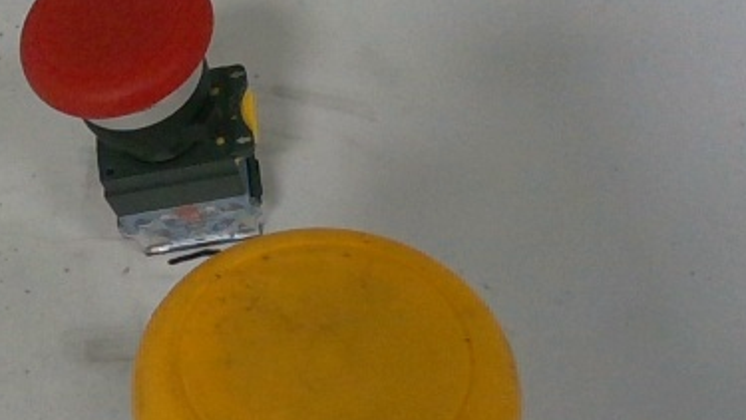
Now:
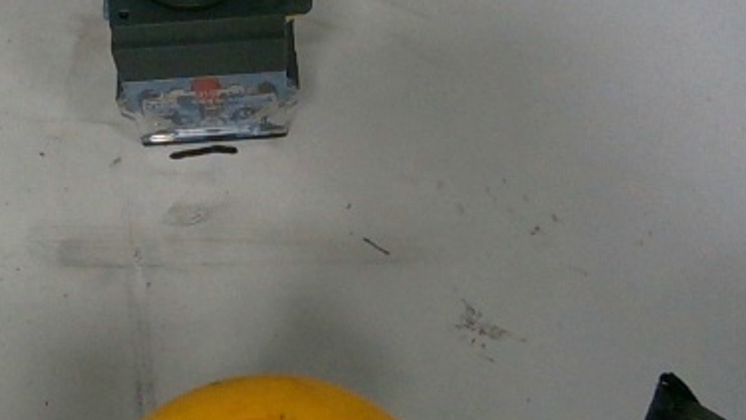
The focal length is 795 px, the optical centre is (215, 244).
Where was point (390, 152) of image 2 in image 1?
hidden
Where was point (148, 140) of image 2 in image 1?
[149, 251]
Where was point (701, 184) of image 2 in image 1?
[611, 245]
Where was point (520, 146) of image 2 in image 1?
[455, 226]
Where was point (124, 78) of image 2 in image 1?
[120, 214]
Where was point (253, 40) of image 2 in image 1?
[216, 178]
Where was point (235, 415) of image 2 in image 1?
moved
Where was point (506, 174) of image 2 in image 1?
[444, 252]
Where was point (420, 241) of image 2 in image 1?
hidden
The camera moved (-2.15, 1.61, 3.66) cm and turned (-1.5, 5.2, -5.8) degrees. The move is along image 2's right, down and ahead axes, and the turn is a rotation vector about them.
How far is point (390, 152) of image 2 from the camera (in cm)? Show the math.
Match in image 1: hidden, so can't triangulate
Depth by eye: about 16.7 cm
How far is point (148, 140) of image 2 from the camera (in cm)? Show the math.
Match in image 1: (149, 251)
Lens distortion: small
With the camera's turn undone = (149, 251) rotated by (1.5, -5.2, 5.8) degrees = (76, 220)
Disparity in y = 220 - 140 = 80 px
Pixels from centre = 220 - 244 = -24 px
Depth = (focal length * move down - pixels from centre * move ahead) / disparity = (795 * 1.61 - (-24) * 3.66) / 80 = (1279.95 - (-87.84)) / 80 = 1367.79 / 80 = 17.1 cm
